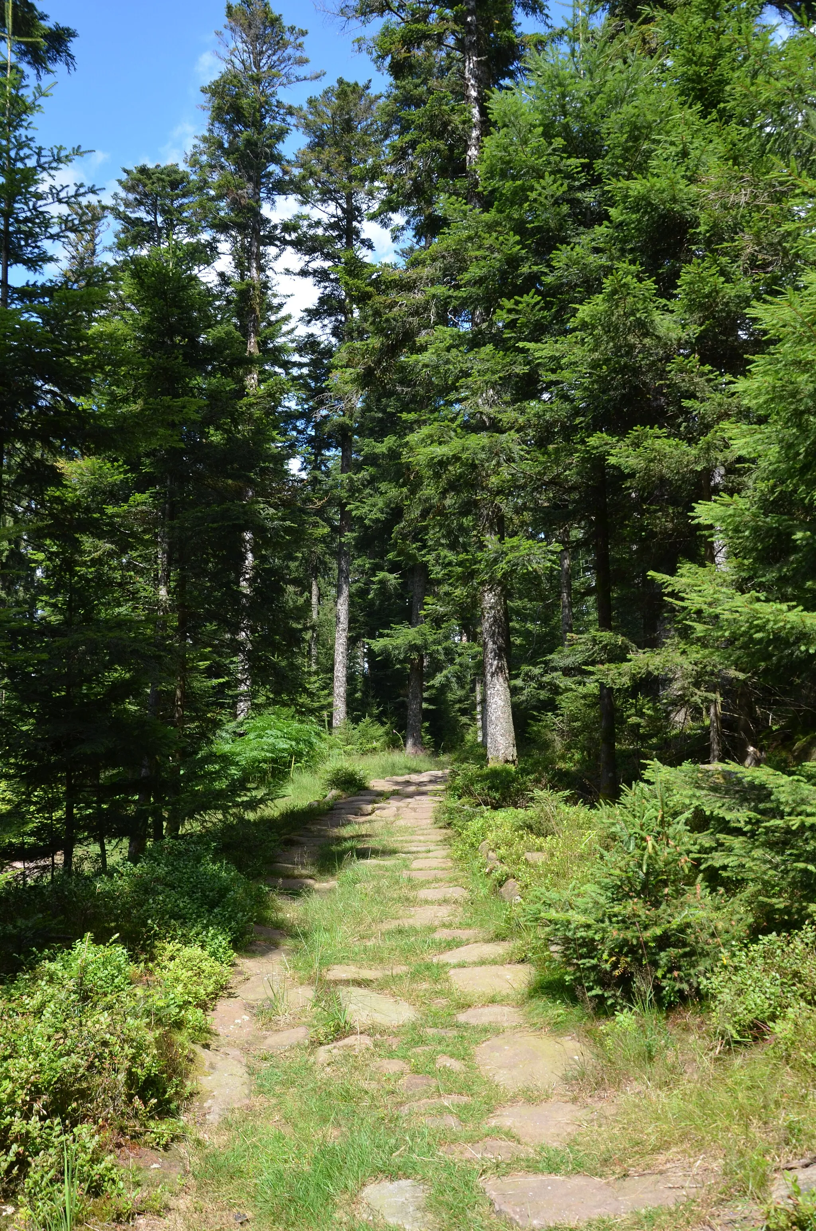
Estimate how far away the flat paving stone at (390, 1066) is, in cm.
411.3
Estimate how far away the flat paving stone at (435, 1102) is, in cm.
365.2
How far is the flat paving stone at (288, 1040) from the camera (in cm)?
459.4
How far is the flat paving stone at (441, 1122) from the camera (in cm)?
345.3
